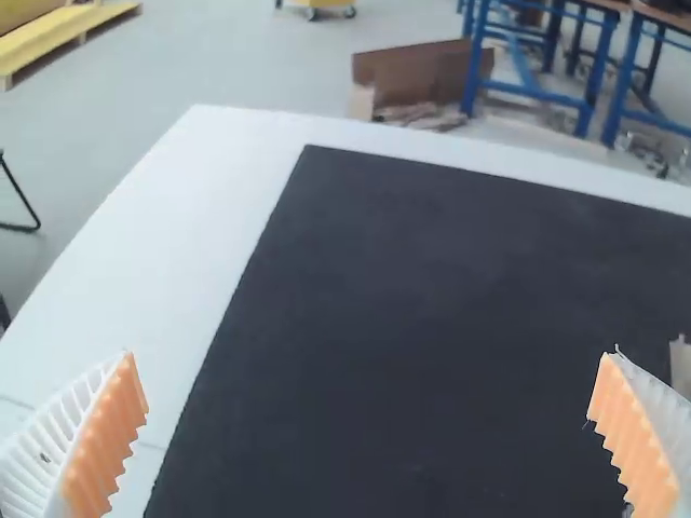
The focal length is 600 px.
| depth of the point at column 512, row 491 | 49.0 cm. |
| farther item, the point at column 91, row 48 vs the point at column 364, row 204 | The point at column 91, row 48. |
| the point at column 271, row 92 depth (from camera) | 317.6 cm. |
